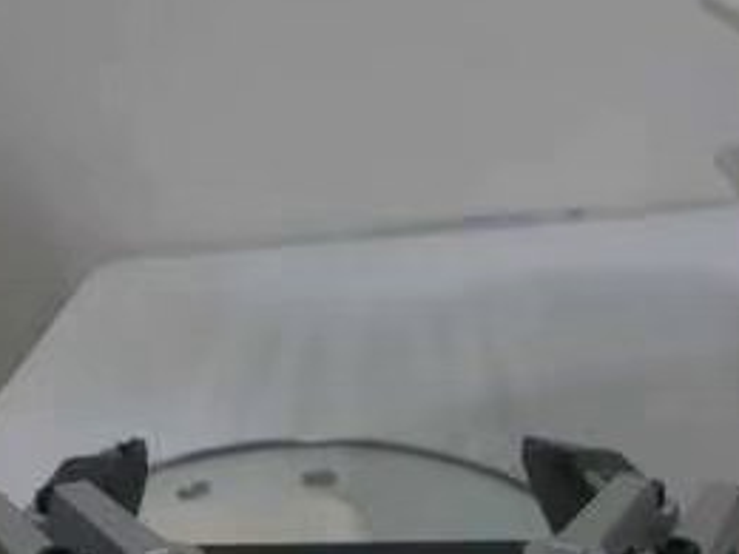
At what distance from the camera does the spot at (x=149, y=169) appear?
69.1 cm
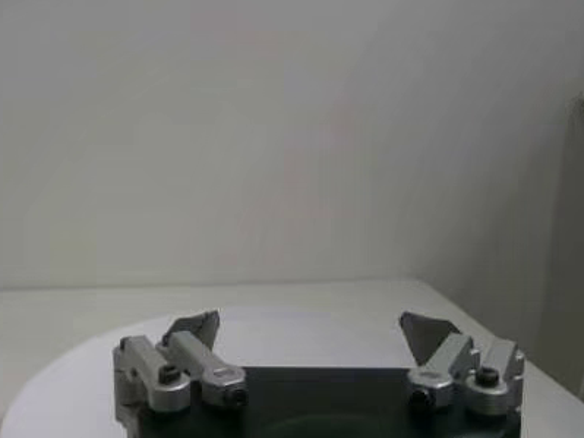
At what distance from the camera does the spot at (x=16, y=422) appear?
29.5 cm
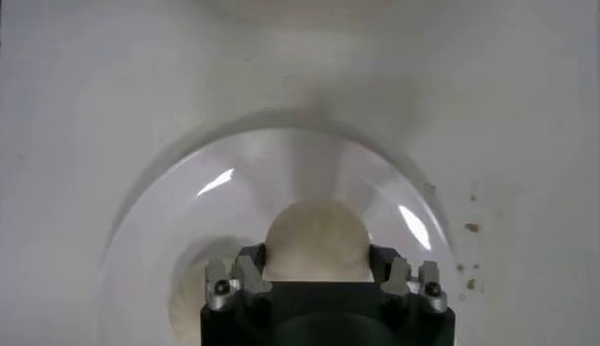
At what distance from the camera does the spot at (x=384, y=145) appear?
31.7 cm
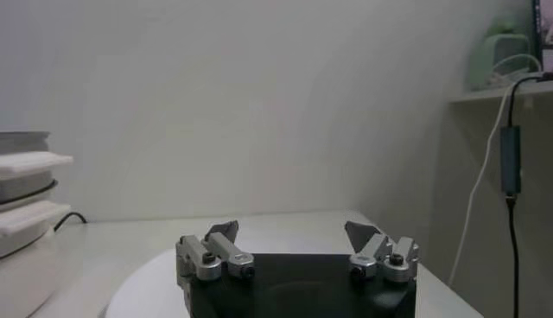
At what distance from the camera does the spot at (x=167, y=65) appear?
64.1 cm
